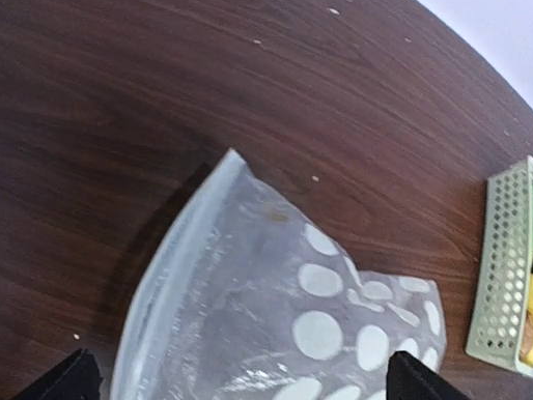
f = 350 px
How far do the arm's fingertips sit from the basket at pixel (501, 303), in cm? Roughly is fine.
41 centimetres
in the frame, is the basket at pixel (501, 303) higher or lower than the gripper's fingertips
higher
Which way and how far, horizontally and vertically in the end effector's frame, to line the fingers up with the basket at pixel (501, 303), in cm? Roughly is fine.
right by 32 centimetres, down by 17 centimetres
